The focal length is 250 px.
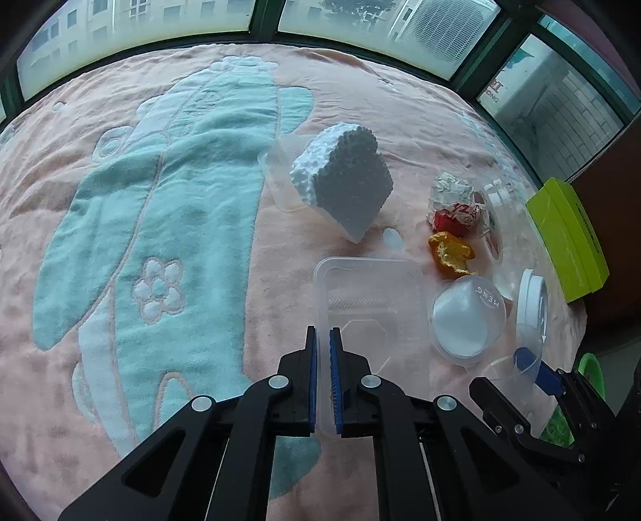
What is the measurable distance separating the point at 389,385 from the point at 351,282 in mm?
87

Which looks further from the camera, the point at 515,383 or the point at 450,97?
the point at 450,97

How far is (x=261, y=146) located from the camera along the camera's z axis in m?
0.184

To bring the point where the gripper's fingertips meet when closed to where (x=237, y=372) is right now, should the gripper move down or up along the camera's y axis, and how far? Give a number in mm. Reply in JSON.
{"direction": "down", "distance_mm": 18}

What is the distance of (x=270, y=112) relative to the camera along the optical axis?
0.211m

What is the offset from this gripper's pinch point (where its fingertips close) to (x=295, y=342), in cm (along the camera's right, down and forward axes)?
(-1.3, 0.4, 0.3)

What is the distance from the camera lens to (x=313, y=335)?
4.53 inches

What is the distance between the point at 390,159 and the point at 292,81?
0.176 metres

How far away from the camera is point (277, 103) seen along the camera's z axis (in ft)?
0.727

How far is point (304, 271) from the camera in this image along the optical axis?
0.153m

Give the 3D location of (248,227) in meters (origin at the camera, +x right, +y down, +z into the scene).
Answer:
(-0.046, -0.029, 0.153)

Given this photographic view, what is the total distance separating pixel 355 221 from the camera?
153 millimetres

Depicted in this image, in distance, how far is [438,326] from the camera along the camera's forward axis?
15.9 centimetres

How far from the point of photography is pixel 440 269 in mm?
179

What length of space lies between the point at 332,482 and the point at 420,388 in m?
0.083

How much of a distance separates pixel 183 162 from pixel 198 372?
0.496 feet

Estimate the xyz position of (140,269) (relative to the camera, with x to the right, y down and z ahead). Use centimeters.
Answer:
(-11.0, -0.2, 12.2)

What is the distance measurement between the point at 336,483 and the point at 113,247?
20.2 centimetres

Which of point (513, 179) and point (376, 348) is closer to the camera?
point (376, 348)

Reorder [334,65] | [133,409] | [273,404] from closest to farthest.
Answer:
[273,404]
[133,409]
[334,65]

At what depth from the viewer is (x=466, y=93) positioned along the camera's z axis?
0.528m

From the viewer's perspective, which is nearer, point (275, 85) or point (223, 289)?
point (223, 289)

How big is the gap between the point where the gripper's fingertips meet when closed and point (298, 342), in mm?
13

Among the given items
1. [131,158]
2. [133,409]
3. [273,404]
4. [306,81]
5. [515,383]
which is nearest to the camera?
[273,404]

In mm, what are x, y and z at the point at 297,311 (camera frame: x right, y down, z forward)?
(-13, 22, 141)

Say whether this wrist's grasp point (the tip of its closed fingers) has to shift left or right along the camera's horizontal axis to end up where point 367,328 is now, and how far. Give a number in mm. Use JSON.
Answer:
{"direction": "right", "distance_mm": 30}

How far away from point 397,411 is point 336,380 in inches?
1.04
